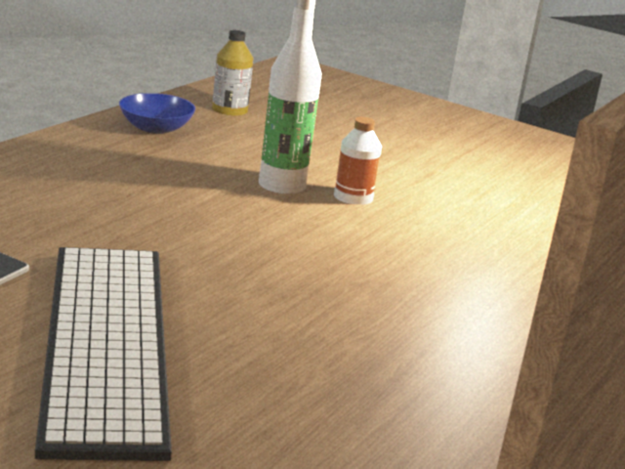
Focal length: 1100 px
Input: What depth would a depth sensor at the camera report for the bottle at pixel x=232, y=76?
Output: 1.98 metres.
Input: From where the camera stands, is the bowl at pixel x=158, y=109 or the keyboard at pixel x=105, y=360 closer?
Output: The keyboard.
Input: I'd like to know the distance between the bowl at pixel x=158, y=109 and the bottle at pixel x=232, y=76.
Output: 0.15 metres.
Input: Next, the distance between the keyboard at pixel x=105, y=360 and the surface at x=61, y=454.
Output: 0.17 metres.
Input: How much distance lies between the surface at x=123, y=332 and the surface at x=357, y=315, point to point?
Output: 0.31 metres.
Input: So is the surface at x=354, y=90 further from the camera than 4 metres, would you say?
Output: Nope.
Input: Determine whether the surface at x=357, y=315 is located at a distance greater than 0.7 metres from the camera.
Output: Yep.
